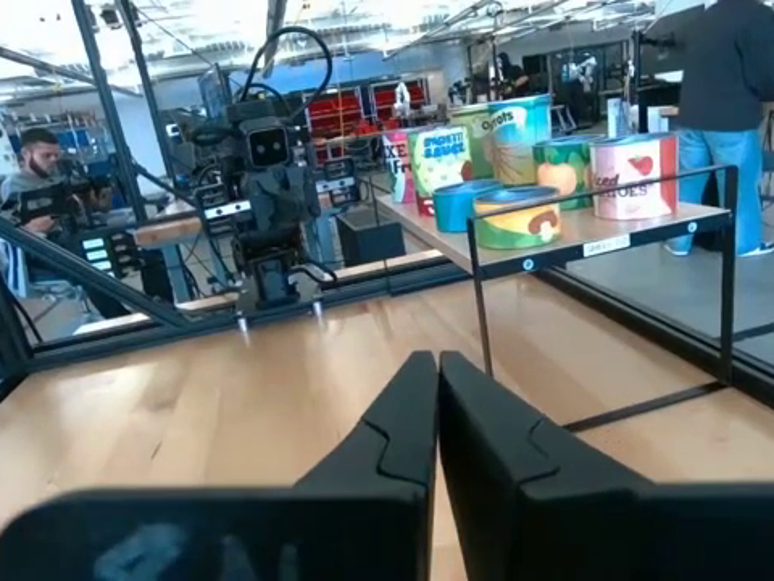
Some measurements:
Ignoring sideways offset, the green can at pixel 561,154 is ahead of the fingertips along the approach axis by 37.1cm.
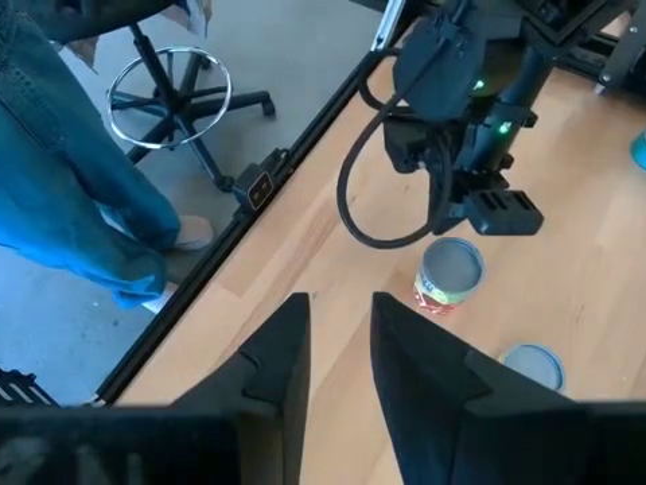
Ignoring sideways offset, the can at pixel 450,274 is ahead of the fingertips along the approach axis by 29.6cm.
